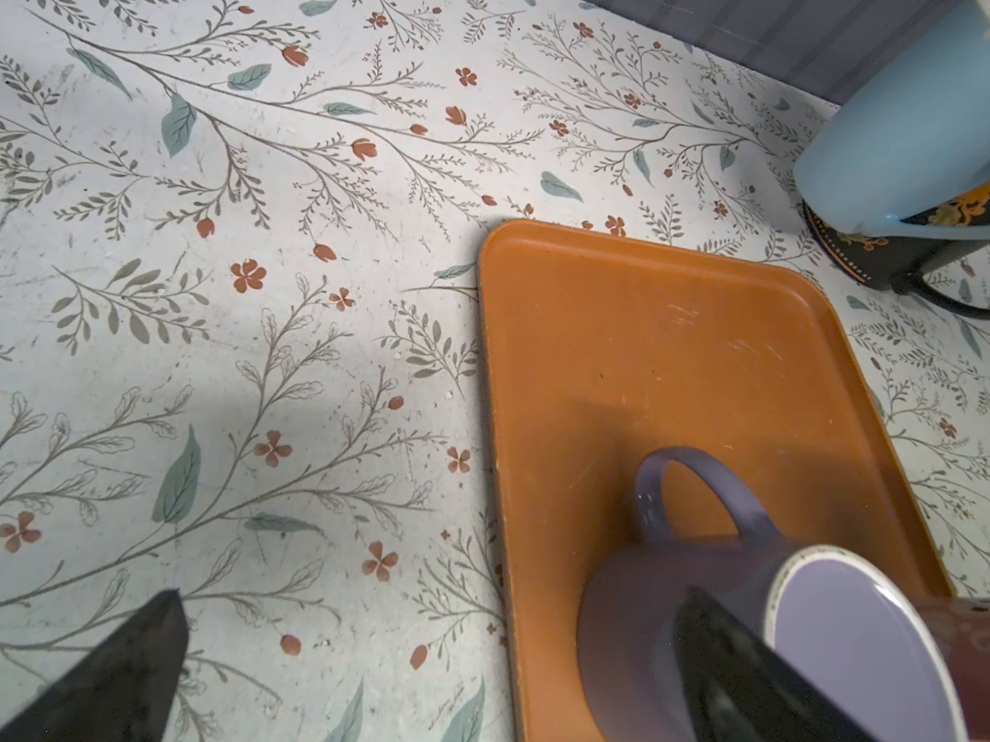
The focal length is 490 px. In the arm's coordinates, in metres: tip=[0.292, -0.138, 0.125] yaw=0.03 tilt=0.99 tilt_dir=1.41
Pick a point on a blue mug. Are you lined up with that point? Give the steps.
Blue mug: at (932, 126)
Spot straight below the gripper: (340, 622)
Error right in the picture ≈ 0.280 m
Error up in the picture ≈ 0.217 m
Picture right, in the arm's axes = (cos(yaw), sin(yaw)) = (cos(0.03), sin(0.03)) = (1.000, 0.030)
Picture up, in the arm's axes = (-sin(yaw), cos(yaw)) = (-0.030, 1.000)
Move = error right × picture right + error up × picture up = 0.280 × (1.000, 0.030) + 0.217 × (-0.030, 1.000) = (0.273, 0.225) m
New position = tip + move = (0.292, -0.138) + (0.273, 0.225) = (0.565, 0.087) m
Length of the move = √(0.273² + 0.225²) = 0.354 m
Lined up (within 0.02 m)? 0.354 ≥ 0.02, so no
